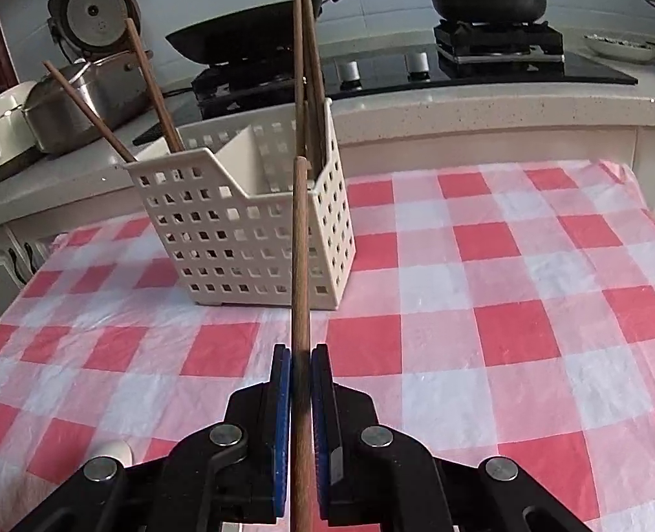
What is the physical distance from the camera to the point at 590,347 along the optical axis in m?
0.231

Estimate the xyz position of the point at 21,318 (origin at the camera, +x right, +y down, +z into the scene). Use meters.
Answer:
(-0.391, 0.069, 0.399)

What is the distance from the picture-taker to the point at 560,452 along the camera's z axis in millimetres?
182

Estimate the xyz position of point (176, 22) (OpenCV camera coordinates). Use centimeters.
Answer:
(-39.7, -66.0, 87.9)

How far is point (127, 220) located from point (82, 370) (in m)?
0.313

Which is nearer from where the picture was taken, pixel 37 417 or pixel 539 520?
pixel 539 520

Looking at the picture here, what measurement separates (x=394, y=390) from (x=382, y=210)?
0.757 feet

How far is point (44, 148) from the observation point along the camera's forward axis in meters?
0.720

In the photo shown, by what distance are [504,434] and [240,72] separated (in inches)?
26.30

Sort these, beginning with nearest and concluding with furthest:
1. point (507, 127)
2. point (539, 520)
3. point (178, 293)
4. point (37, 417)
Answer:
1. point (539, 520)
2. point (37, 417)
3. point (178, 293)
4. point (507, 127)

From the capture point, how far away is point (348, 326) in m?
0.300

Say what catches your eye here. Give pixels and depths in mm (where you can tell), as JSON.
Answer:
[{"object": "basket", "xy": [246, 229], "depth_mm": 283}, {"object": "white spoon", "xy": [116, 452]}]

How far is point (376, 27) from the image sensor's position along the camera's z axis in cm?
87.2

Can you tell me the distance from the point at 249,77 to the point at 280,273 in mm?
490

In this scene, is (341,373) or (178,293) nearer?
(341,373)

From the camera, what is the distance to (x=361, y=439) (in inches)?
2.86

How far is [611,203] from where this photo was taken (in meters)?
0.356

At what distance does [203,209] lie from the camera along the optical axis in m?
0.280
